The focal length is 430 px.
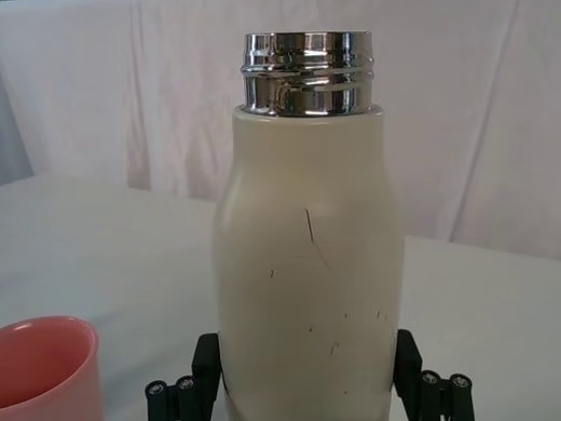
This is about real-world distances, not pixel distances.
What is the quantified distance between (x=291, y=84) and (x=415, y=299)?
32.3 centimetres

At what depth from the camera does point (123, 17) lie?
677mm

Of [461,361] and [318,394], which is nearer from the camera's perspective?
[318,394]

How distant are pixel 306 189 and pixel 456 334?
28.1 cm

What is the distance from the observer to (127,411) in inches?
11.01

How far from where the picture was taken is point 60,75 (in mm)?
776

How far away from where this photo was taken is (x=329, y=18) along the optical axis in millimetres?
531

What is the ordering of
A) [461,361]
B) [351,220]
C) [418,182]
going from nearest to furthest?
[351,220] < [461,361] < [418,182]

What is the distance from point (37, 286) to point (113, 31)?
453mm

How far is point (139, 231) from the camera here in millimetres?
555

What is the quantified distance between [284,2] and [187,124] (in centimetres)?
24.5

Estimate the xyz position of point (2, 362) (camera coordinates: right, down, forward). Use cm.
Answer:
(-14.6, 8.0, 22.4)

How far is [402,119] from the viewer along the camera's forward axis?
1.724ft

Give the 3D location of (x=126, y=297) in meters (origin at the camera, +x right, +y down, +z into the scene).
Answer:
(-0.147, 0.083, 0.410)

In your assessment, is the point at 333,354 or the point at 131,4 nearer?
the point at 333,354

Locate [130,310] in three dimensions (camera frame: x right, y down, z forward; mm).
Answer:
(-137, 91, 388)

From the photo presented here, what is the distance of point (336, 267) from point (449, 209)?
453mm

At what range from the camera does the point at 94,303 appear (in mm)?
399

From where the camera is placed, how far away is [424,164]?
531mm

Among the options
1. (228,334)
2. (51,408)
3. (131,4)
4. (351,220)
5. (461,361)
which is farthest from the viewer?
(131,4)

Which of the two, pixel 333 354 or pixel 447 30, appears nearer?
pixel 333 354

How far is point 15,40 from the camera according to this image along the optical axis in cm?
79.6

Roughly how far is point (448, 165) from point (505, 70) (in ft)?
0.401
